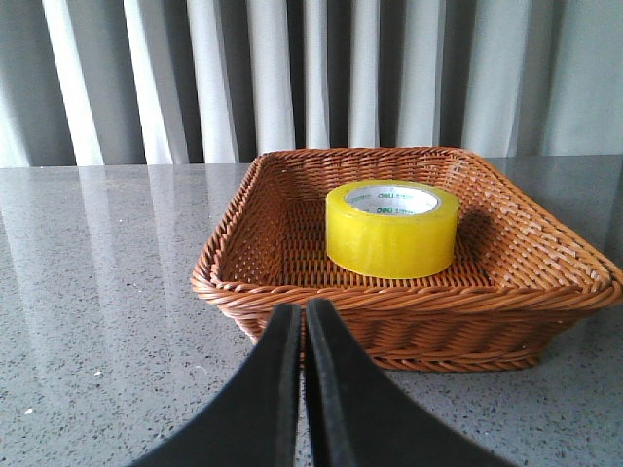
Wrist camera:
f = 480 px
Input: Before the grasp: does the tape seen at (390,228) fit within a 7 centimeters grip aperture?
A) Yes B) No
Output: B
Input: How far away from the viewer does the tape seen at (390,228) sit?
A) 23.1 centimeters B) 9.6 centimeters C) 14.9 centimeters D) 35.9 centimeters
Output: D
